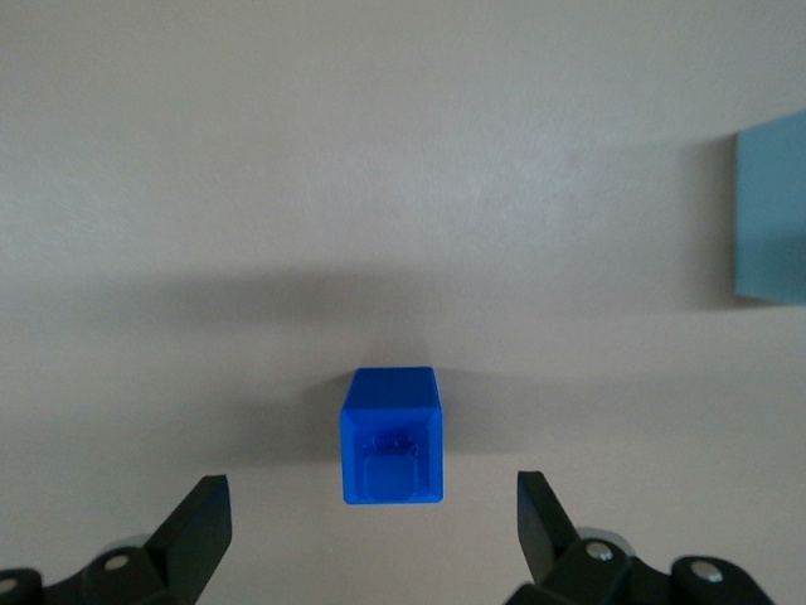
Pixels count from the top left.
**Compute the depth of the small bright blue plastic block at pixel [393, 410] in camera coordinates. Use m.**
roughly 0.218 m

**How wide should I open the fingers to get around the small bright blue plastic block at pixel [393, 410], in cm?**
roughly 4.4 cm

